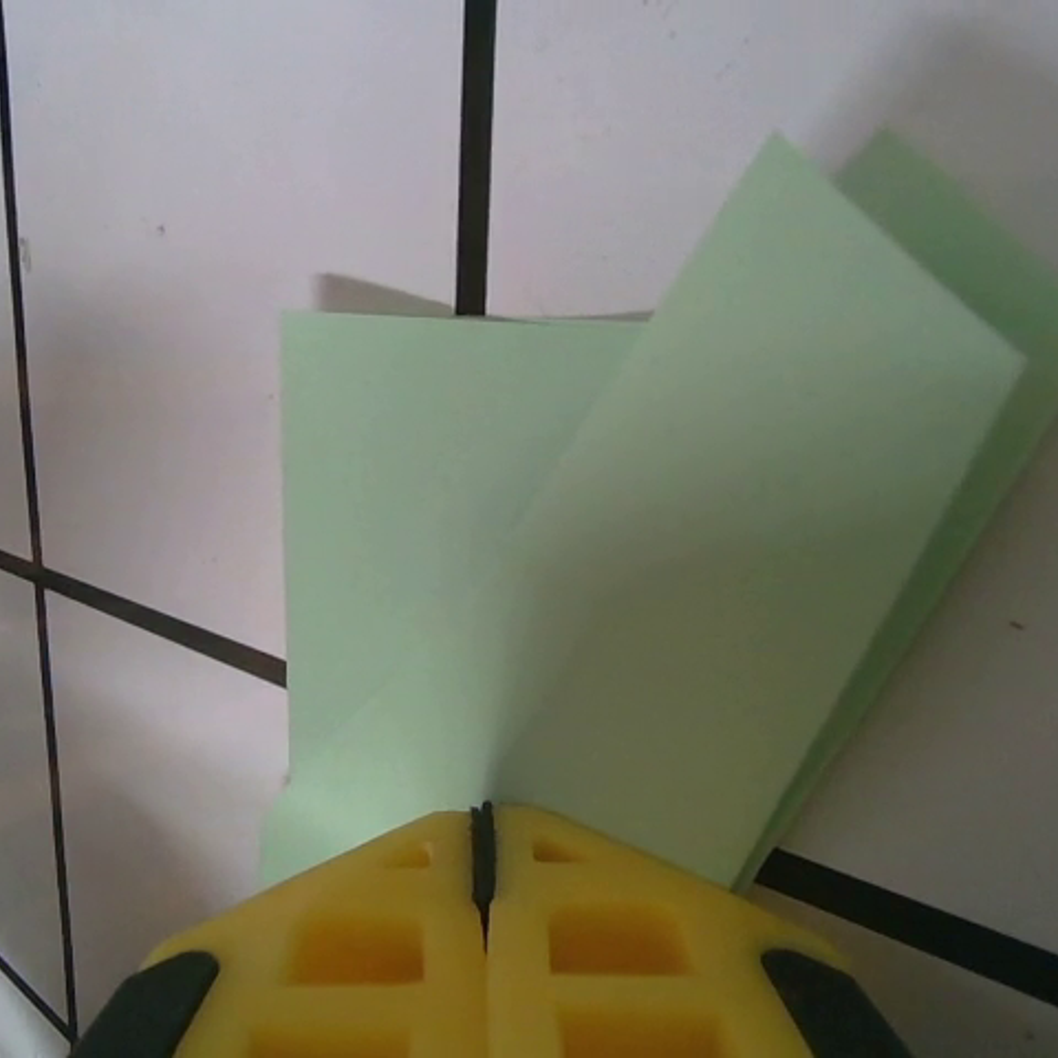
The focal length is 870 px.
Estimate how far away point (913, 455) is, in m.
0.06
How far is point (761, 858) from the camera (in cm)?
7.5
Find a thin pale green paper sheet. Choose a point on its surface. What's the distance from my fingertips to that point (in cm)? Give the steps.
Where the fingertips would meet: at (485, 859), depth ≈ 9.3 cm
Thin pale green paper sheet: at (724, 534), depth ≈ 7.1 cm
Forward = object depth − fingertip depth = 7.1 − 9.3 = -2.2 cm
Right of the fingertips ≈ 1.9 cm
Down from the fingertips ≈ -3.5 cm
Distance = √(forward² + right² + down²) = √((-2.2)² + 1.9² + (-3.5)²) = 4.5 cm
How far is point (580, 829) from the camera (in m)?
0.08
